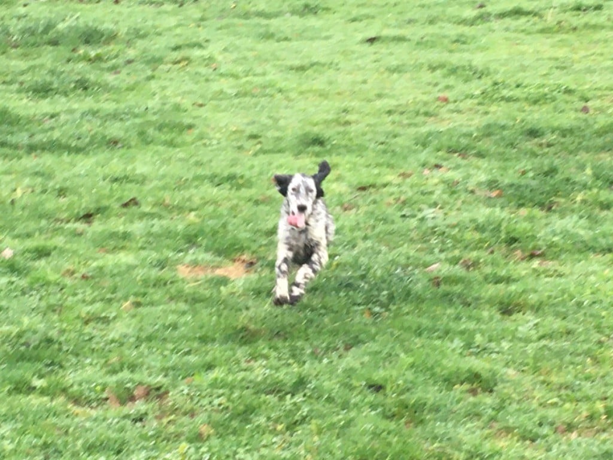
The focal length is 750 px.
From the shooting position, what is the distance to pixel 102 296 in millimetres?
7973

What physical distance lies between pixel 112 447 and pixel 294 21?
51.6 feet

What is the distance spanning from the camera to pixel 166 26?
19.2 m

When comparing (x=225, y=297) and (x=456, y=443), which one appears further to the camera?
(x=225, y=297)

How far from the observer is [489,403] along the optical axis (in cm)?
626

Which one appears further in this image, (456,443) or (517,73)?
(517,73)

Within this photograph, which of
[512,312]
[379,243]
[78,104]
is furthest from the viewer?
[78,104]

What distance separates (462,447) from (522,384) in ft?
3.57

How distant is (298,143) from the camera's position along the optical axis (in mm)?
12734

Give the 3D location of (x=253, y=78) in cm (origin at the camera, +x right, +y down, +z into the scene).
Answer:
(-111, -316, 1575)

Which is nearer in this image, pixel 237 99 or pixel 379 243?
pixel 379 243

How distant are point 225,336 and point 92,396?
56.9 inches

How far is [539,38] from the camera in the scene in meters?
17.9

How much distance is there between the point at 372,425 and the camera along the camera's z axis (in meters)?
5.94

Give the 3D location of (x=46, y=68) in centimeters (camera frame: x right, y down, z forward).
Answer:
(-562, -349, 1628)

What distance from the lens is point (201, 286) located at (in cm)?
826

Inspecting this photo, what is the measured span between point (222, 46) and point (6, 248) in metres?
9.96

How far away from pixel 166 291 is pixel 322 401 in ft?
8.49

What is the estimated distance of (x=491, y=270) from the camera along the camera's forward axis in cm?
862

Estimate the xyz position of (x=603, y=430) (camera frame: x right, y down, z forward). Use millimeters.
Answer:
(2345, 1588, 5953)

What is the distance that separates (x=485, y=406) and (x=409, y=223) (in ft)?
12.9

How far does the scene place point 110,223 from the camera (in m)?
9.95

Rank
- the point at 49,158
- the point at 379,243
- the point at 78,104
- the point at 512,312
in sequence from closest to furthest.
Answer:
the point at 512,312 → the point at 379,243 → the point at 49,158 → the point at 78,104
